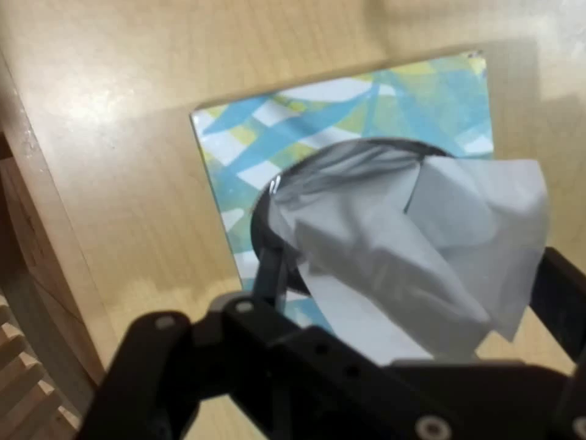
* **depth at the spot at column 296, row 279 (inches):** 7.2
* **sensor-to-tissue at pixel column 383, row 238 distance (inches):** 5.9
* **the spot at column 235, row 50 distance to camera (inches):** 11.2
